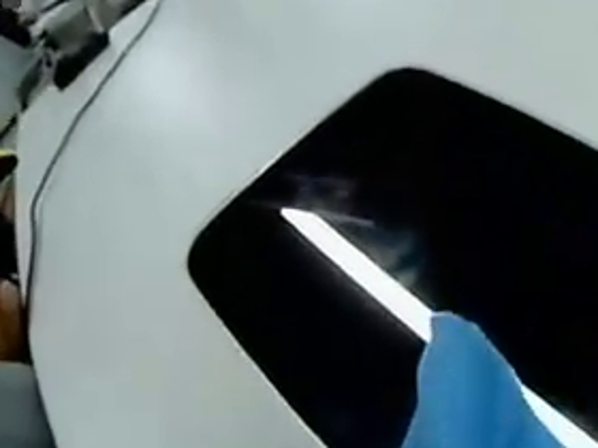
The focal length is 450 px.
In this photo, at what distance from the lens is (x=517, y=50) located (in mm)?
219

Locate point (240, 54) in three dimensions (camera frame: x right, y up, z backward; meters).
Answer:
(-0.053, 0.133, -0.339)

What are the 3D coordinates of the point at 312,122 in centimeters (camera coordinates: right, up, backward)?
(0.5, 5.5, -24.4)

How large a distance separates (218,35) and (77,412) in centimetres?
32.1

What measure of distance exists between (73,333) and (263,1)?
326 millimetres

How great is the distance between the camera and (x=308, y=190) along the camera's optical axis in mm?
206

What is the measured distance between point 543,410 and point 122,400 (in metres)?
0.183

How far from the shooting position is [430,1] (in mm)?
286

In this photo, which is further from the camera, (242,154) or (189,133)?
(189,133)

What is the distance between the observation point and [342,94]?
249 mm

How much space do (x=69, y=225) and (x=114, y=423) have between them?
17.4 centimetres

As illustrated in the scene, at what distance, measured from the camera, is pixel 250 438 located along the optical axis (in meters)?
0.156

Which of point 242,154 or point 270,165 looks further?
point 242,154

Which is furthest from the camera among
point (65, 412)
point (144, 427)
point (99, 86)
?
point (99, 86)

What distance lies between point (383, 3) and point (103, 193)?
240 mm

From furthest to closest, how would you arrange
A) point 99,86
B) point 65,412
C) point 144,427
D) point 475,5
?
point 99,86
point 475,5
point 65,412
point 144,427

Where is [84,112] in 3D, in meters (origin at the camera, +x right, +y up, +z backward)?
(-0.240, 0.126, -0.442)

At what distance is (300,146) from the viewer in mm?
228

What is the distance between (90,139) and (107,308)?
21.2 centimetres

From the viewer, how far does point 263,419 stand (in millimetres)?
157

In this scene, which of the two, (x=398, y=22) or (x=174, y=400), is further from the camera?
(x=398, y=22)

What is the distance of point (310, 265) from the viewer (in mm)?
181

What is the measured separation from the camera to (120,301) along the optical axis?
0.233 meters
